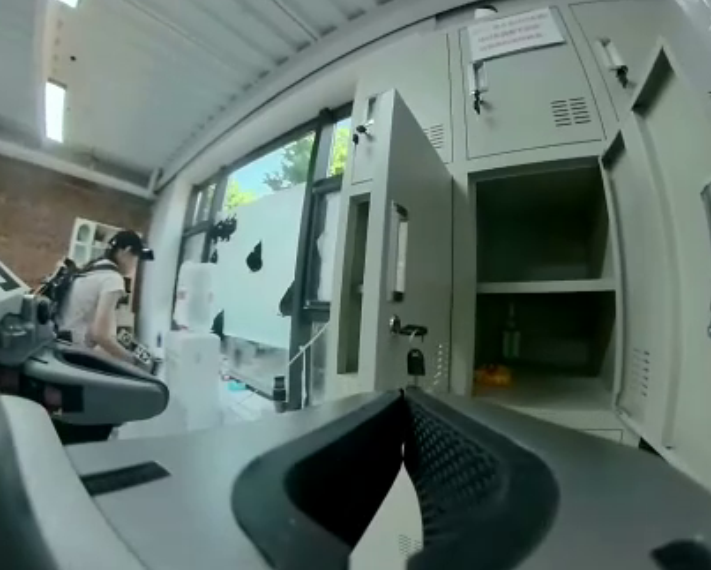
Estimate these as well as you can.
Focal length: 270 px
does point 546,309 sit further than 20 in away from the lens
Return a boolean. true
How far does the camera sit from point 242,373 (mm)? around 2211 mm
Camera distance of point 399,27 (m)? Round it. around 1.15 m
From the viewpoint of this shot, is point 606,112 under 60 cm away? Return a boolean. true
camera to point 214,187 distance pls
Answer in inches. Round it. around 123 in
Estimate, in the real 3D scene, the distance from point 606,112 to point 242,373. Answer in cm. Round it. around 260 cm
